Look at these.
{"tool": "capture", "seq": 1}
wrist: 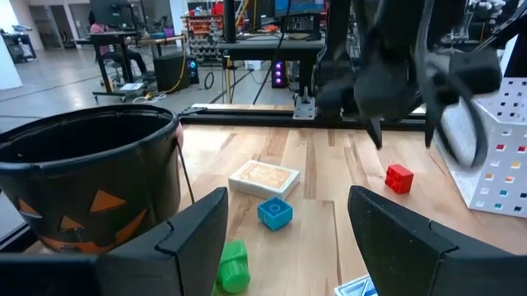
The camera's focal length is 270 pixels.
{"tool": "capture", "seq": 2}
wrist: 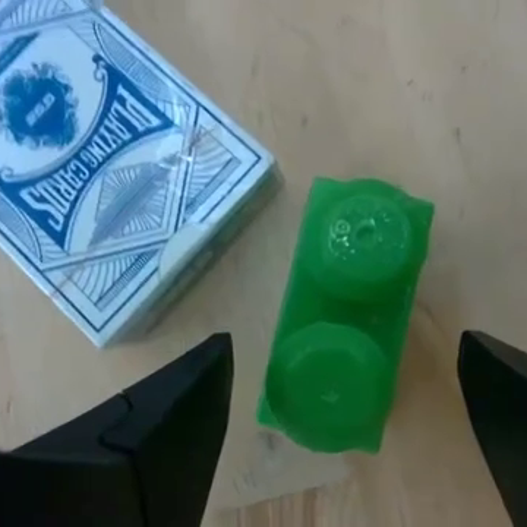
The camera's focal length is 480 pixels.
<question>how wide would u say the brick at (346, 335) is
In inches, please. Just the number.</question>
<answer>1.1</answer>
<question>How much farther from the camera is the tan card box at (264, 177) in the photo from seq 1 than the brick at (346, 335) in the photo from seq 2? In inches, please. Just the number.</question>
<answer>12.3</answer>
